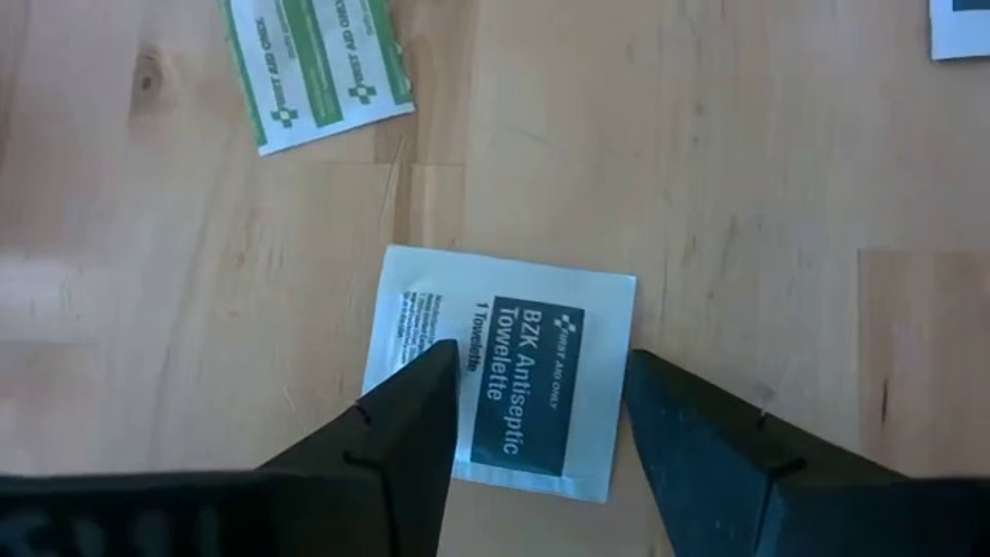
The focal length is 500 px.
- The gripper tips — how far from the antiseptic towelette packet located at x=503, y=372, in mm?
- 9 mm
